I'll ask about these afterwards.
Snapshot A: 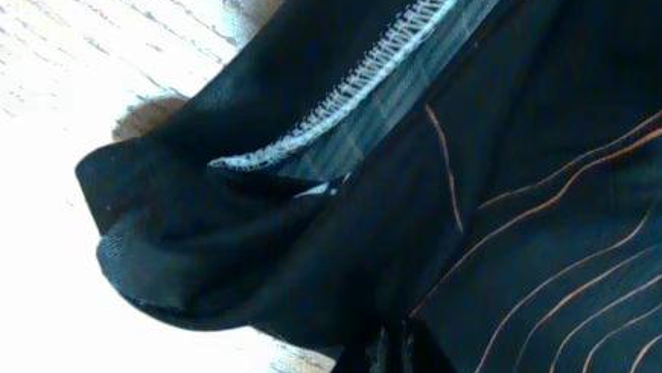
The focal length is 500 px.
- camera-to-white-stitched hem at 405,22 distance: 79 mm.
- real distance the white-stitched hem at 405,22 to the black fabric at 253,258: 48 mm.
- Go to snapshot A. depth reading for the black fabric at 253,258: 90 mm.
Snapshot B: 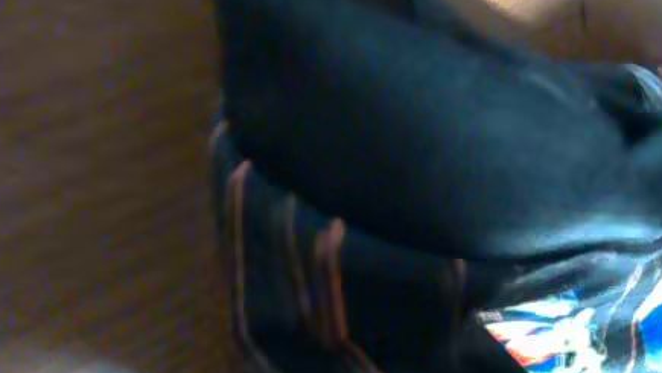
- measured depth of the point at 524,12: 100 mm.
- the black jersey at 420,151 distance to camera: 87 mm.
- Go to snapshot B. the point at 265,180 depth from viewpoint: 83 mm.
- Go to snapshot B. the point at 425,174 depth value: 89 mm.
